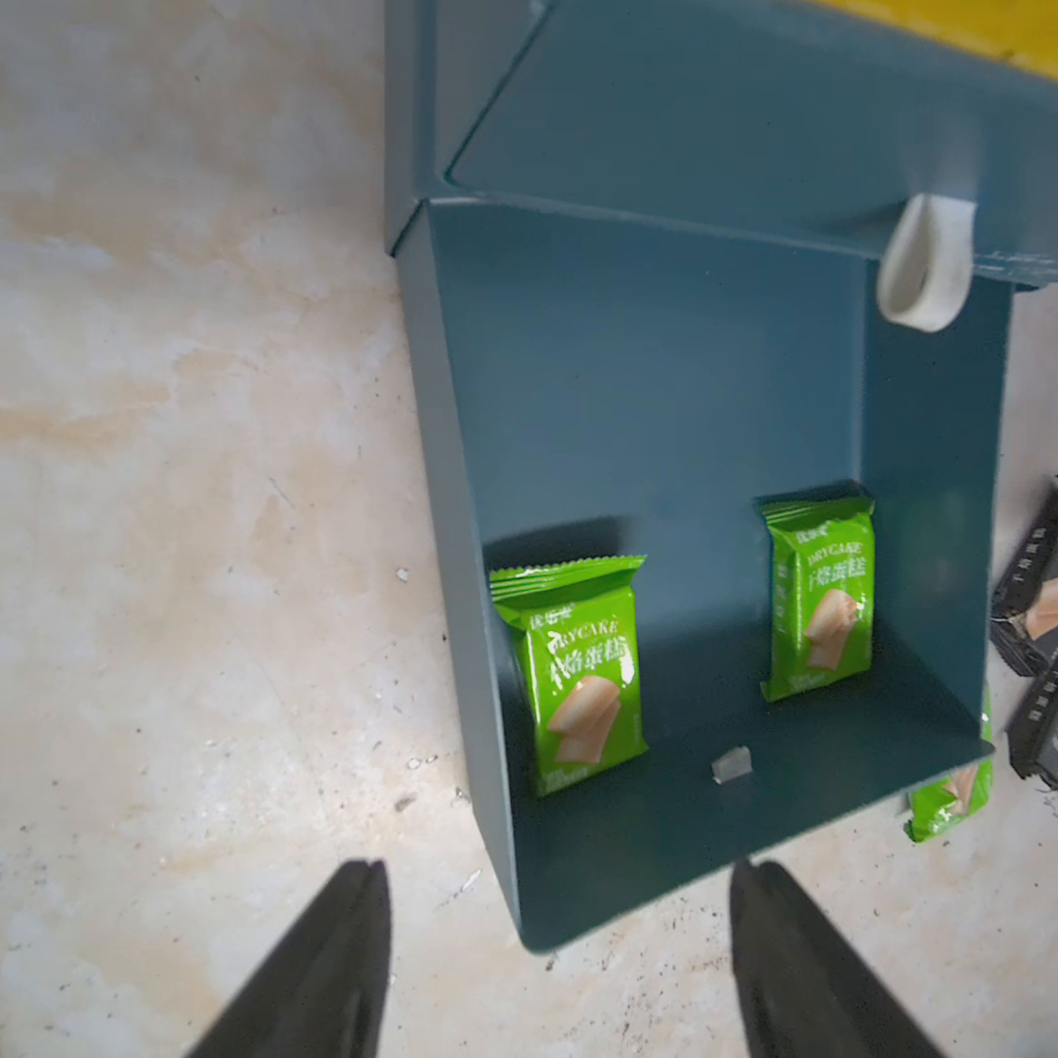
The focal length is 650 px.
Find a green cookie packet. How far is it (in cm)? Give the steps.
Pixel: (567, 608)
Edge pixels: (564, 563), (609, 767)
Size in pixels = √((609 − 564)² + (767 − 563)²) = 209 px
True size ≈ 6.8 cm
Distance = focal length × true size / size in pixels = 650 × 6.8 / 209 = 21.1 cm
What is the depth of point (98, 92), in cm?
16.7
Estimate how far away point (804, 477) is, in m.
0.263
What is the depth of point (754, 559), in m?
0.259
